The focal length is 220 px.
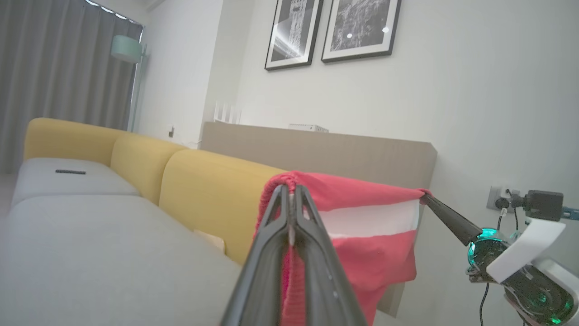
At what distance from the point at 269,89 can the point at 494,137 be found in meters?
1.355

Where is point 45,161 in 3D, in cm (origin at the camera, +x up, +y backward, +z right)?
(8.3, -154.2, -180.5)

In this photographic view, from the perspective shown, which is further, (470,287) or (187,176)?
(187,176)

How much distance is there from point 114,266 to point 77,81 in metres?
3.081

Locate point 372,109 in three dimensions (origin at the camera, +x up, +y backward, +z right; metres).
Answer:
(0.335, -1.165, 0.438)

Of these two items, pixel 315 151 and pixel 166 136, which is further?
pixel 166 136

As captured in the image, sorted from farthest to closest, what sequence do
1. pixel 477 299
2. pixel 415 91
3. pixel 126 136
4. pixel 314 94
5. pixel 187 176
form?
1. pixel 126 136
2. pixel 314 94
3. pixel 187 176
4. pixel 415 91
5. pixel 477 299

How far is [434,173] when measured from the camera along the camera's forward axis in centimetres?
96.8

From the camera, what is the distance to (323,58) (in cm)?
134.8

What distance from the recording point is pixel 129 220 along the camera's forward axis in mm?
869

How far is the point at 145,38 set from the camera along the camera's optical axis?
2.780 m

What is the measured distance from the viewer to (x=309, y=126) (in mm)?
1151

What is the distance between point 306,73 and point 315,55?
12.2cm

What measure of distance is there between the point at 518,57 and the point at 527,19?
159mm

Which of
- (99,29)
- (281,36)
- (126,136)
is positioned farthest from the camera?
(99,29)

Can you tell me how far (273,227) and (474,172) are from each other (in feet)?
3.625

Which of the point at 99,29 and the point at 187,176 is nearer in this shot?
the point at 187,176

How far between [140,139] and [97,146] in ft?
2.130

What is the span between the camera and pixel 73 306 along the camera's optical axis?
423 millimetres

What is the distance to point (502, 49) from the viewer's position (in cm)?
84.8

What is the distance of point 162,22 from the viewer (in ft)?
8.047

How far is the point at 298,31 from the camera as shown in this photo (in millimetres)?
1490

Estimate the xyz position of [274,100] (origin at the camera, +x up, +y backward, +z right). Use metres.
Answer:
(0.535, -1.623, -0.112)
